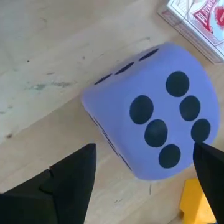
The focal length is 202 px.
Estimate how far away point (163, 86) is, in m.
0.123
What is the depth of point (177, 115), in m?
0.130
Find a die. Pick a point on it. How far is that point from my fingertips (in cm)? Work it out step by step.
Where the fingertips would meet: at (144, 149), depth: about 11.0 cm
Die: at (158, 124), depth: about 12.5 cm
Ahead = object depth - fingertip depth = 12.5 - 11.0 = 1.5 cm
Right of the fingertips: about 1.0 cm
Down from the fingertips: about -1.2 cm
Distance = sqrt(ahead^2 + right^2 + down^2) = sqrt(1.5^2 + 1.0^2 + (-1.2)^2) = 2.2 cm
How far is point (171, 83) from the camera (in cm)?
12.5
